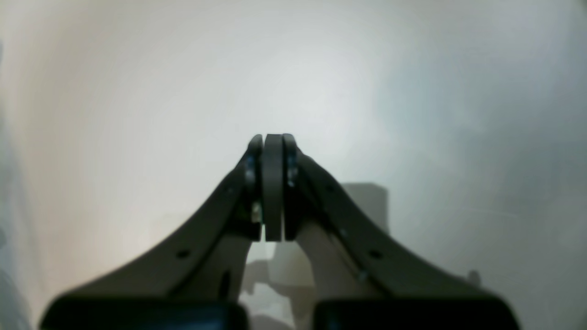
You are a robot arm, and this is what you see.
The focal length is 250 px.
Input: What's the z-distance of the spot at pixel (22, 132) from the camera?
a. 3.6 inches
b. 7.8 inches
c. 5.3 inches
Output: b
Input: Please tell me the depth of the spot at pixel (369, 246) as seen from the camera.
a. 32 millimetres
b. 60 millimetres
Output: b
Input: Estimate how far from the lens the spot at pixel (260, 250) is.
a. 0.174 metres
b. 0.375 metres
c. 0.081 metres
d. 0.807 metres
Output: a
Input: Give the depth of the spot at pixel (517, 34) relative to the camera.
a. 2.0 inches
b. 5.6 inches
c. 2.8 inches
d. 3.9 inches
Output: b
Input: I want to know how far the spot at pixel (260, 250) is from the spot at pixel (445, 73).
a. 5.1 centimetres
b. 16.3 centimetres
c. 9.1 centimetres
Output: b
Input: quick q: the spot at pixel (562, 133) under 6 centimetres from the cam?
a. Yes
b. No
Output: b
